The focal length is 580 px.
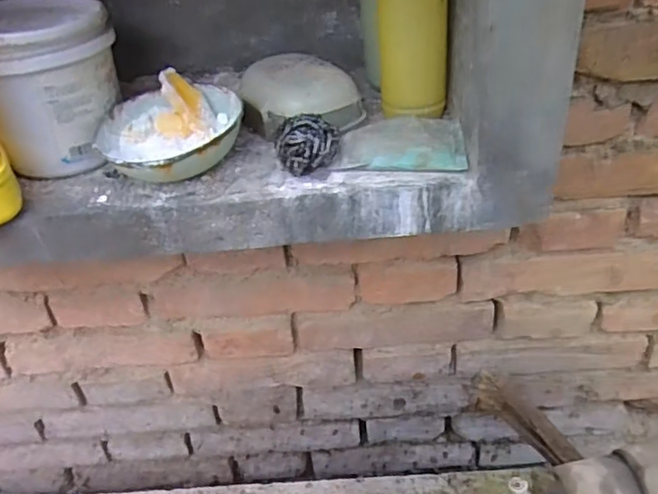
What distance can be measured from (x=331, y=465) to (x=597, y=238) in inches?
19.57

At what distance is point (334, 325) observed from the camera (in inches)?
28.00

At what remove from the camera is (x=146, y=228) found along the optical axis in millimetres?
474

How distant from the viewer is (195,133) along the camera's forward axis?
0.512 metres

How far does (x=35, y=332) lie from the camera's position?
2.343 ft

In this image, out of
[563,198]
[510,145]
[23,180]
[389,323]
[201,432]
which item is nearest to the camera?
[510,145]

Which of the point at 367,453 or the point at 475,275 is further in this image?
the point at 367,453

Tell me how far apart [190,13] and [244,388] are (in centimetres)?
46.4

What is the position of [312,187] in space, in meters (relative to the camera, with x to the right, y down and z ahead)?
(-0.014, -0.048, 0.470)

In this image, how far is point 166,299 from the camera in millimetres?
690

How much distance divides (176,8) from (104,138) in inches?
7.50

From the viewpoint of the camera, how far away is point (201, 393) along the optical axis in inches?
30.60

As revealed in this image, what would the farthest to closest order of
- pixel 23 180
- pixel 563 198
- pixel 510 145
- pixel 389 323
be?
pixel 389 323 > pixel 563 198 > pixel 23 180 > pixel 510 145

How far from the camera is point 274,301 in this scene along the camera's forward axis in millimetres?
693

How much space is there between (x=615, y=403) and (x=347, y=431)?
1.219ft

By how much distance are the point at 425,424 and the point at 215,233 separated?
48.7cm

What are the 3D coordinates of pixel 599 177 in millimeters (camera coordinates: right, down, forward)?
(278, -71, 600)

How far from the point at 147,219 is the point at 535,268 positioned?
0.435 m

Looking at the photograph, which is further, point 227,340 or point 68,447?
point 68,447

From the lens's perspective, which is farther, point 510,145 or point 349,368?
point 349,368

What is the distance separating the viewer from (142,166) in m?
0.444

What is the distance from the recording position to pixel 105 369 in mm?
748

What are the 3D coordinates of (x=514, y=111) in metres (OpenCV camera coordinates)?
(0.135, -0.099, 0.427)
